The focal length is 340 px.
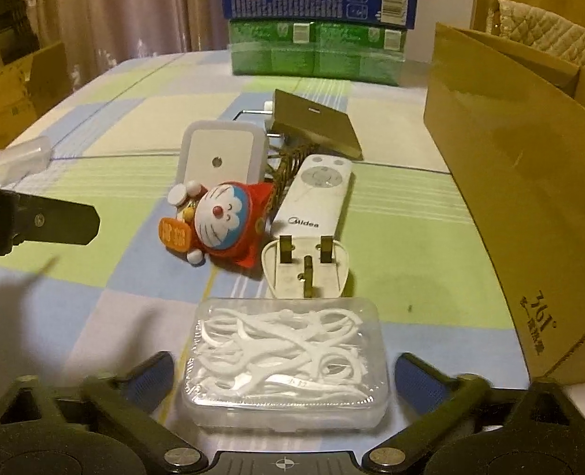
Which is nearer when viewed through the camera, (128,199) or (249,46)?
(128,199)

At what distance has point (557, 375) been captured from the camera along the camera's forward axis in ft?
0.437

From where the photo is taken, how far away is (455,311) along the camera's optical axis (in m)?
0.189

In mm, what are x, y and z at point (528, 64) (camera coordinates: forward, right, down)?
(307, 276, -211)

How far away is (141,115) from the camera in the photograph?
0.418 metres

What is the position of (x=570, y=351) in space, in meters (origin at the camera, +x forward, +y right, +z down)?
(0.120, 0.132, 0.049)

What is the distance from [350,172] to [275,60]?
0.311m

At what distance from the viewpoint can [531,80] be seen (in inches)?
5.95

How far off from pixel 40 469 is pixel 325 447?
0.404 ft

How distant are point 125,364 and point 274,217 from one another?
14.1cm

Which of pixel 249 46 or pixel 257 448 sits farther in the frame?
pixel 249 46

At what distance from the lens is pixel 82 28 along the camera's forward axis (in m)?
1.286

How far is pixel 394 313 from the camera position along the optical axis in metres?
0.190

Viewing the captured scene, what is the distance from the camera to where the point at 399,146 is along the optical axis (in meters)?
0.342

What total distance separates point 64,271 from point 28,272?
3.8cm

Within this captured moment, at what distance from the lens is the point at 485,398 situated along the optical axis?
0.075 meters

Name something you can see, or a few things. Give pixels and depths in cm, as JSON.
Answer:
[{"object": "open cardboard box", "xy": [543, 211], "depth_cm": 15.4}, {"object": "white remote", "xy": [318, 197], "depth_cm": 24.8}, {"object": "white three-pin plug", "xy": [309, 271], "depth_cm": 17.4}, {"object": "square night light", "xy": [220, 154], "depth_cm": 24.1}]

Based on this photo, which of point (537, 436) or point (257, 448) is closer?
point (537, 436)
